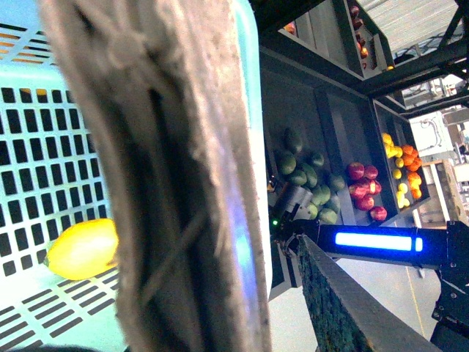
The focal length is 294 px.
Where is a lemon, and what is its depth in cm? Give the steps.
Location: (81, 250)
Endpoints: (75, 225), (87, 279)
Apparent size = sqrt((87 - 75)**2 + (279 - 225)**2) = 55 px
Real size ~ 5.8 cm
Distance = focal length * real size / apparent size = 294 * 5.8 / 55 = 31.0 cm
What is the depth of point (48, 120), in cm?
29.8
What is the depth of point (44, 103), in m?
0.293
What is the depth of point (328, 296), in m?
0.076
